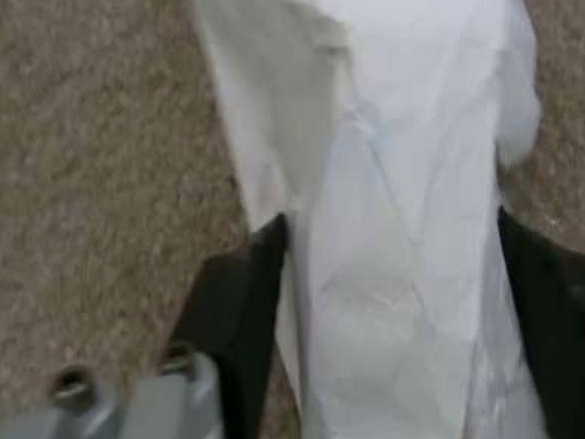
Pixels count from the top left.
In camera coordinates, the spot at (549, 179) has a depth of 13.1 cm.
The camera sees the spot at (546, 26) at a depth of 14.0 cm.
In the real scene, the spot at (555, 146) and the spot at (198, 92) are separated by 10.1 cm, point to point.
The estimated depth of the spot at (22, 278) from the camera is 13.3 cm.
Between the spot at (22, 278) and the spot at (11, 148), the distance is 2.5 cm.
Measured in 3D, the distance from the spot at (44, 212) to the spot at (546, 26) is 14.4 cm.
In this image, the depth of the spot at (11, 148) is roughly 13.7 cm.
